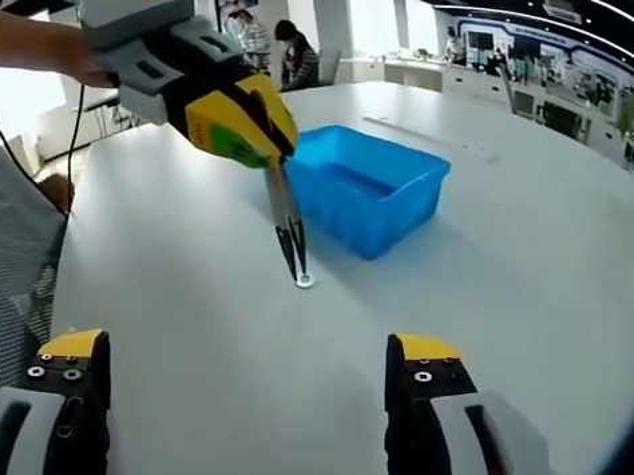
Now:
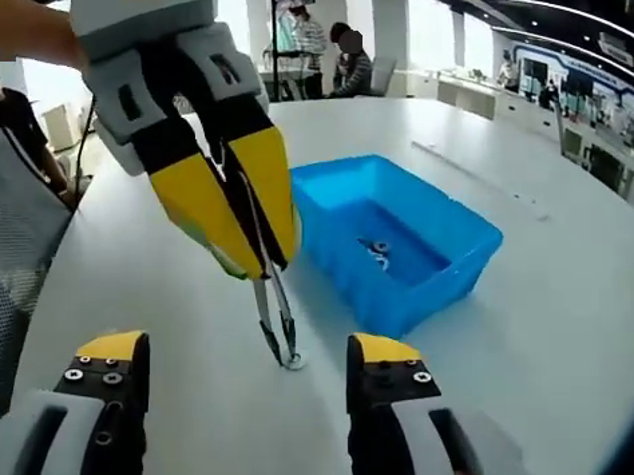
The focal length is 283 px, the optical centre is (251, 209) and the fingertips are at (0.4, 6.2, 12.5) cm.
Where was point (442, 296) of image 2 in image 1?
[409, 210]
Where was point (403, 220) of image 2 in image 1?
[365, 172]
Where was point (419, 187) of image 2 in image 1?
[375, 144]
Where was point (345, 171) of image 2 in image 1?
[311, 142]
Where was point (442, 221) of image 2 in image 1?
[398, 165]
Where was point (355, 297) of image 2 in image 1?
[339, 224]
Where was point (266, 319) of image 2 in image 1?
[282, 222]
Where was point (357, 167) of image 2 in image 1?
[320, 138]
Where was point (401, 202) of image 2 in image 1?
[362, 159]
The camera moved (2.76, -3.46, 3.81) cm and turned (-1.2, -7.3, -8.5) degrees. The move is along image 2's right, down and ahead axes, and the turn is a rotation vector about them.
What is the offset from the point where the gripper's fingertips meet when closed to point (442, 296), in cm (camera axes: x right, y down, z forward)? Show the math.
Same point in image 1: (409, 210)
Lens distortion: too large to triangulate
Depth ≈ 14.0 cm
Right of the camera ≈ 11.8 cm
Down from the camera ≈ 5.4 cm
From the fingertips = (right, down, depth) - fingertips = (11.8, 5.4, 14.0) - (0.4, 6.2, 12.5) = (11.4, -0.8, 1.5) cm
If I closed now, would that point be between the fingertips? no
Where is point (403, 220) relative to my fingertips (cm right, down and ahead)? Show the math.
Same point in image 1: (365, 172)
Lens distortion: too large to triangulate
Depth ≈ 24.9 cm
Right of the camera ≈ 14.9 cm
Down from the camera ≈ 1.0 cm
From the fingertips = (right, down, depth) - fingertips = (14.9, 1.0, 24.9) - (0.4, 6.2, 12.5) = (14.5, -5.2, 12.4) cm
If I closed now, would that point be between the fingertips? no
